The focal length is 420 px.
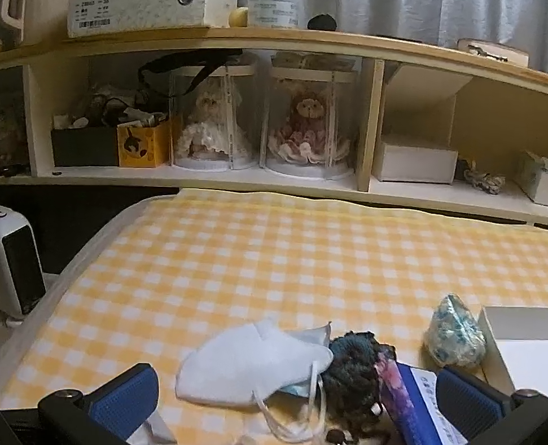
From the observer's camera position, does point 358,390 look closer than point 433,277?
Yes

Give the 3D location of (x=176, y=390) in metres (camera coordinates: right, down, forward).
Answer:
(-0.095, 0.158, 0.374)

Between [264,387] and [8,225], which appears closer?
[264,387]

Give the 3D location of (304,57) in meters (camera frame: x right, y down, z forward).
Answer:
(0.054, -0.311, 0.750)

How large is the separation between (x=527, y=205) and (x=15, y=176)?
1130mm

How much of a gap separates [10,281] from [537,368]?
2.915ft

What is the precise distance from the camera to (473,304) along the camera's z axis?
52.6 cm

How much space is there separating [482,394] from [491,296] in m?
0.513

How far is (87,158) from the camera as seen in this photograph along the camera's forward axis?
865 millimetres

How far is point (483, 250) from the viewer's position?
64.7 centimetres

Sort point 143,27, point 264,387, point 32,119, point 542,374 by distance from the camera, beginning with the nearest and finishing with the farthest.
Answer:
point 264,387 → point 542,374 → point 143,27 → point 32,119

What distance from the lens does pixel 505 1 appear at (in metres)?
0.836

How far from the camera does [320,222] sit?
69.6cm

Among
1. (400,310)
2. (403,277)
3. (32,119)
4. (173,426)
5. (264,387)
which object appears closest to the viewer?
(173,426)

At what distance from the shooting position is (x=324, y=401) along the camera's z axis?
37.0cm

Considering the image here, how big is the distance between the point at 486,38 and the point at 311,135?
545 millimetres

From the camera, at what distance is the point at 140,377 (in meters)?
0.121

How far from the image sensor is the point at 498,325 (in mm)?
452

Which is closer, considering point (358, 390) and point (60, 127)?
point (358, 390)

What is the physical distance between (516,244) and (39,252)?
103.4 cm

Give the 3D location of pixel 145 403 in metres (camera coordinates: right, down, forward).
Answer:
(-0.042, 0.057, 0.121)

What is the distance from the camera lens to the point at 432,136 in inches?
34.49

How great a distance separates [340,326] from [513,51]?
683 mm
